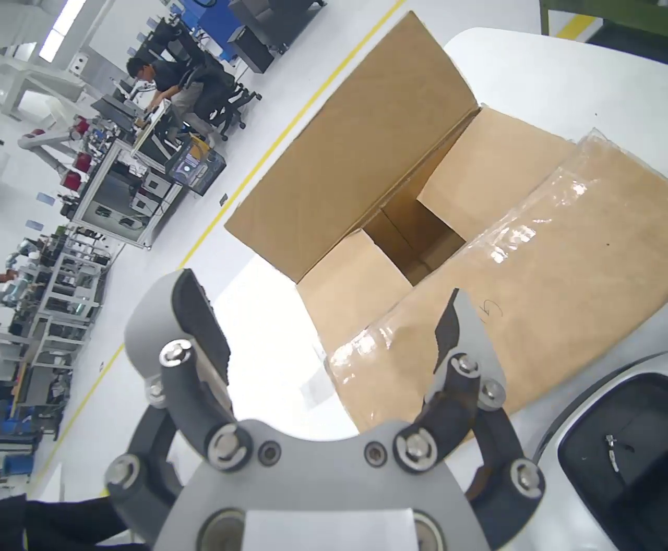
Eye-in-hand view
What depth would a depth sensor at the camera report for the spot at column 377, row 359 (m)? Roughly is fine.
0.2
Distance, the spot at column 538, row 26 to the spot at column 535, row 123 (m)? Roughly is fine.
1.5
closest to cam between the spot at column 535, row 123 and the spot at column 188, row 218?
spot at column 535, row 123
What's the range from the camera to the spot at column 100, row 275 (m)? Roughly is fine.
4.2
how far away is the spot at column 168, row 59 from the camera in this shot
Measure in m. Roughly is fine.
2.8
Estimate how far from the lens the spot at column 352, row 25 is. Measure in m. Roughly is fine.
2.1
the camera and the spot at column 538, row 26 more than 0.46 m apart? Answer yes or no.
yes
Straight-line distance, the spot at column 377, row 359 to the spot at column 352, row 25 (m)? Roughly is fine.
3.1
